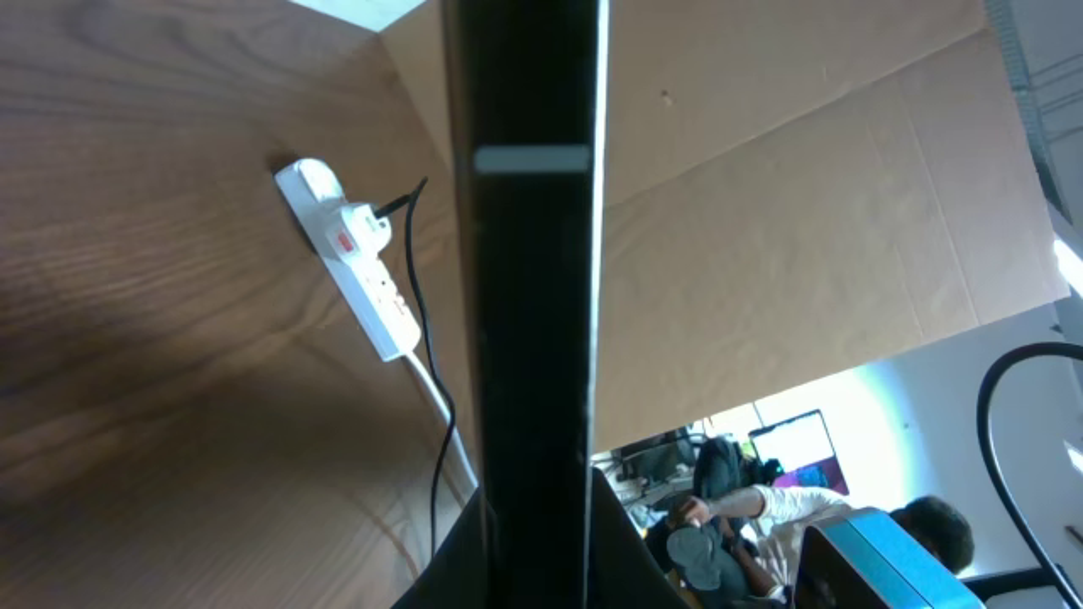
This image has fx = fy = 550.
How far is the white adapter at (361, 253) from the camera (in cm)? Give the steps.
Physical size ≈ 20.6 cm
Edge pixels: (305, 159), (416, 343)
Size in pixels = √((416 - 305)² + (343 - 159)²) = 215 px
Distance from the camera = focal length × physical size / size in pixels = 550 × 20.6 / 215 = 52.7 cm
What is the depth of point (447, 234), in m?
0.823
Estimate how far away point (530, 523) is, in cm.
6.6
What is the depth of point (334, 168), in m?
0.605
